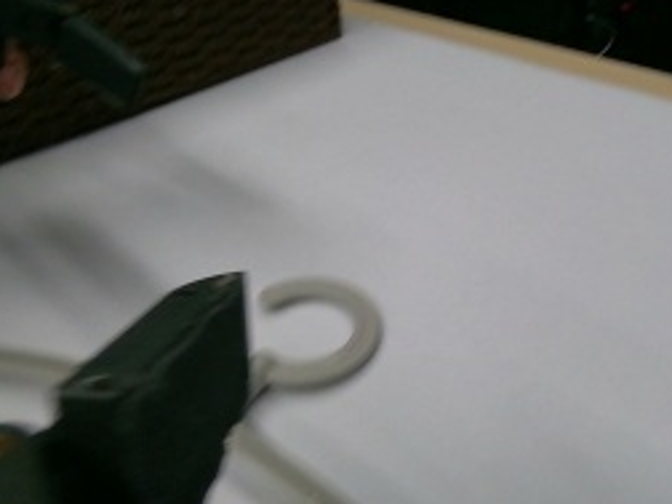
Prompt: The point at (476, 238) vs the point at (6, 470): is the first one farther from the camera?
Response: yes

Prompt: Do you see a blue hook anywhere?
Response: no

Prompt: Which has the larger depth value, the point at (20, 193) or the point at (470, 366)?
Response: the point at (20, 193)

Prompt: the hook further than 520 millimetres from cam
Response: no

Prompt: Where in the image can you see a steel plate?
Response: I can't see the steel plate here.

